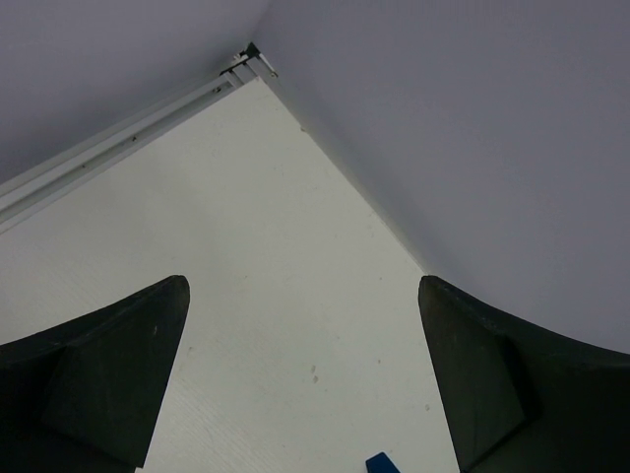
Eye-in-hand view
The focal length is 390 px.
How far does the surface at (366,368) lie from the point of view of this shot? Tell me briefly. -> 46.8 centimetres or so.
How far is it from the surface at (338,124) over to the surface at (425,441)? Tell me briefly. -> ~44.0 centimetres
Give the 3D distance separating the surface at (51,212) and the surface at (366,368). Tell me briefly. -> Somewhere around 36.7 centimetres.
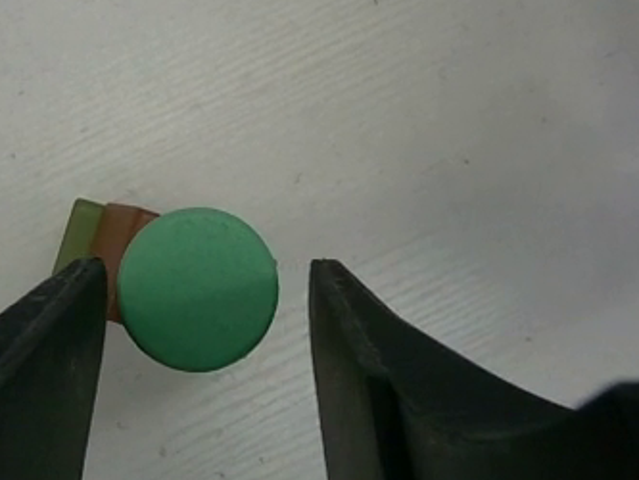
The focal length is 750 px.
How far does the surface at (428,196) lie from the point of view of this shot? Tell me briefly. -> 26.9 centimetres or so.
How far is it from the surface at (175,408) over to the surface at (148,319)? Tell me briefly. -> ~11.7 centimetres
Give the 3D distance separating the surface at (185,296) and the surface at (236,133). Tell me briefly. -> Somewhere around 12.5 centimetres.
